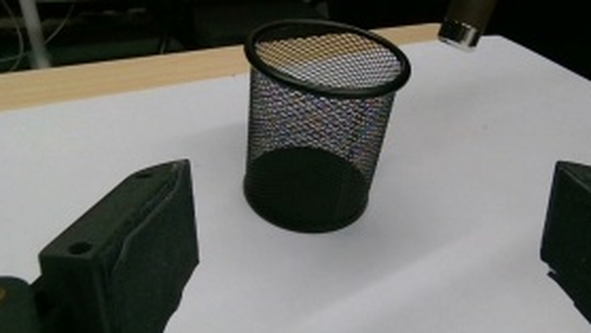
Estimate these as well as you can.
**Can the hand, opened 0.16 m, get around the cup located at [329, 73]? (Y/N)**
Y

